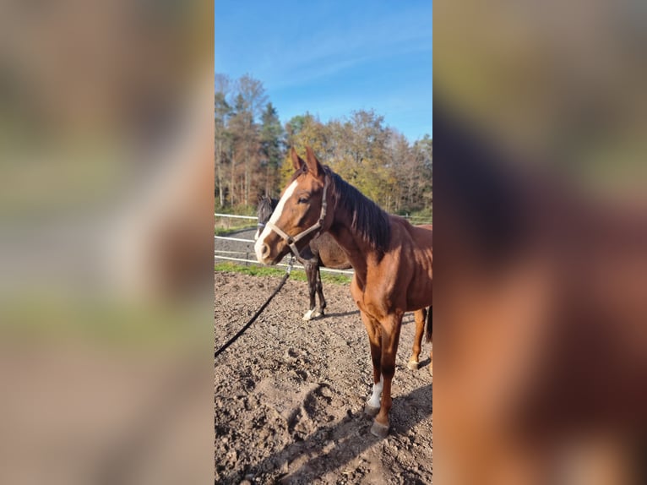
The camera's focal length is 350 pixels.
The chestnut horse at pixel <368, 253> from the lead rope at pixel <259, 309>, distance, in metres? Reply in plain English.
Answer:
Estimated: 0.94 m.
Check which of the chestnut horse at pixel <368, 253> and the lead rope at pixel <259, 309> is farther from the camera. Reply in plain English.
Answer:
The lead rope is the farther one.
